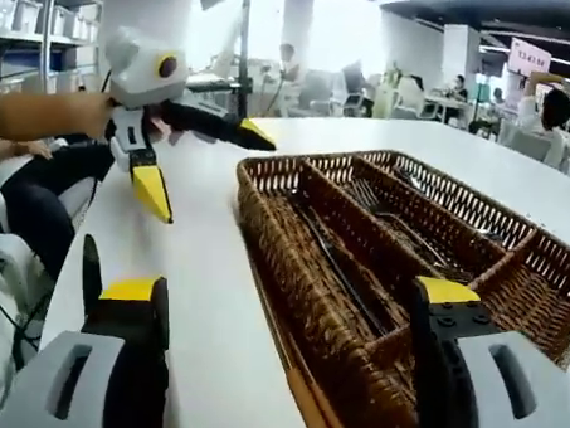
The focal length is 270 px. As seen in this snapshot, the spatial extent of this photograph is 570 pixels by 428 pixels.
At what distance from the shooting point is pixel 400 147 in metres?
0.59

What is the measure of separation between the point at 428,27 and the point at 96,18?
19.149ft

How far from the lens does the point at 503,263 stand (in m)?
0.16

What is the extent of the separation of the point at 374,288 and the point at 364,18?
4900 millimetres

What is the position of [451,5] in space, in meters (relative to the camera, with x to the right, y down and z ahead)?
(2.947, -3.406, 2.869)

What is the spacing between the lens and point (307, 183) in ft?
1.06

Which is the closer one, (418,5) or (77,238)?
(77,238)

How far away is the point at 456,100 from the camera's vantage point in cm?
306.4

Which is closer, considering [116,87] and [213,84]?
[116,87]

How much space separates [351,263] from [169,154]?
379 millimetres

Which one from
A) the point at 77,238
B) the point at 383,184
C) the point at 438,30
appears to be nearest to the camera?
the point at 77,238

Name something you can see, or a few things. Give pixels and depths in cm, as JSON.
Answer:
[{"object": "three-slot wicker tray", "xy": [369, 371], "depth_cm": 9.7}]

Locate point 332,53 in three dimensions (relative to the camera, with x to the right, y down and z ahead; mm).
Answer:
(788, -2542, 3690)

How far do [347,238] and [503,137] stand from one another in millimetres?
2096

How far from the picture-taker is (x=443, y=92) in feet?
10.70

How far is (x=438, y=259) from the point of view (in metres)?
0.23

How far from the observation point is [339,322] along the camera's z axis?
0.12 metres

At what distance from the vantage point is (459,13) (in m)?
3.04
